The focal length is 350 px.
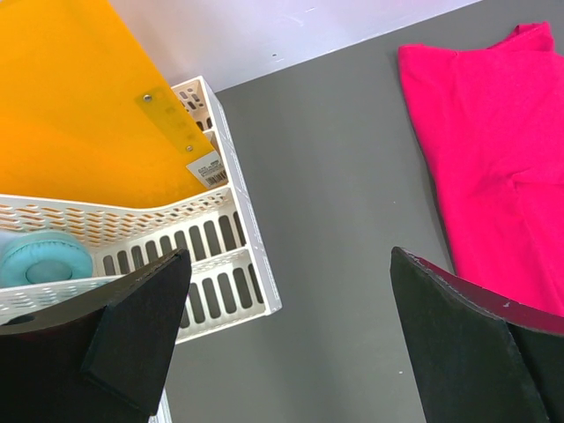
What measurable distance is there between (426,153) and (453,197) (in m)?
0.074

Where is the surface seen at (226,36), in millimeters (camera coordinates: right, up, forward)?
(-81, 234, 456)

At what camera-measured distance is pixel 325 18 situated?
1.550 feet

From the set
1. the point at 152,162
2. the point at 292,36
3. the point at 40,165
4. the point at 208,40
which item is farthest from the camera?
the point at 292,36

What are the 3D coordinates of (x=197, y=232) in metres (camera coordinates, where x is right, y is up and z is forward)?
(-0.132, -0.030, 0.511)

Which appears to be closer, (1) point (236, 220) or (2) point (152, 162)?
(2) point (152, 162)

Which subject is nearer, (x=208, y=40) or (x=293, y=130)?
(x=208, y=40)

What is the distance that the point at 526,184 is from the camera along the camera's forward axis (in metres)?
0.458

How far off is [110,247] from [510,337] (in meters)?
0.550

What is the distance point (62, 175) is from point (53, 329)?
0.367 m

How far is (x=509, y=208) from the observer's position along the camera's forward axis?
452 mm

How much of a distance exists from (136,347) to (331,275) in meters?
0.396

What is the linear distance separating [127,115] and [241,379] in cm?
36.1

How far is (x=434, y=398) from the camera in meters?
0.103

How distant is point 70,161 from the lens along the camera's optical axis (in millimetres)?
360

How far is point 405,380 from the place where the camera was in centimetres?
44.0

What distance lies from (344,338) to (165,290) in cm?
38.6

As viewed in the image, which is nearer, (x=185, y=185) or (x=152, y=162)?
(x=152, y=162)

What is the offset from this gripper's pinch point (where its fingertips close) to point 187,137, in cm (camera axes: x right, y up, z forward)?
(-11.5, 10.5, 24.4)

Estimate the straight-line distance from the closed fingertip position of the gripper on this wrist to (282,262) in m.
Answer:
0.344

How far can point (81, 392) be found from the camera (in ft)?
0.243

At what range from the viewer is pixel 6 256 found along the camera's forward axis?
13.31 inches

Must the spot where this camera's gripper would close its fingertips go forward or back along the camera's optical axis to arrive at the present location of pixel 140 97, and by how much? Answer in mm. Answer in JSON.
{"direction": "forward", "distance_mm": 180}

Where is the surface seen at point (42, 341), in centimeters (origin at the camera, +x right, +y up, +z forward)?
(-4.5, -2.4, 6.2)

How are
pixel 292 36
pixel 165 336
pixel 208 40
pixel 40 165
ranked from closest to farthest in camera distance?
pixel 165 336
pixel 40 165
pixel 208 40
pixel 292 36

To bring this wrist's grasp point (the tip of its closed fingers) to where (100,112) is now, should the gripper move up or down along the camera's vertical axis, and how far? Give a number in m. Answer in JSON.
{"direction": "up", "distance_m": 0.115}

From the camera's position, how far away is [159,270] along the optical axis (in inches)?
4.58
